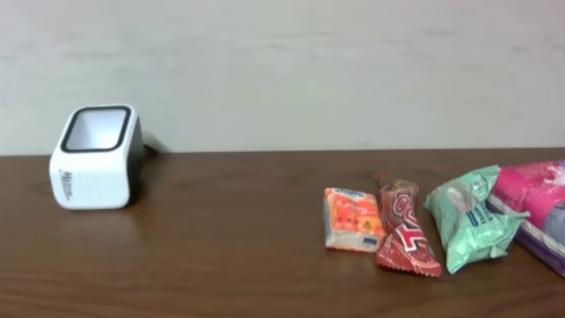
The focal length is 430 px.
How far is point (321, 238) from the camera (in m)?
0.424
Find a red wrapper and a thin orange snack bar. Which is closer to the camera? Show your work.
Red wrapper: at (404, 253), depth ≈ 36.3 cm
Thin orange snack bar: at (351, 213), depth ≈ 40.6 cm
Compare the depths: 36.3 < 40.6
Answer: red wrapper
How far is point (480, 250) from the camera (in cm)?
36.0
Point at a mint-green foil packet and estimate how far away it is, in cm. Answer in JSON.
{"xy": [479, 230], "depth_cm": 36.3}
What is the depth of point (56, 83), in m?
0.574
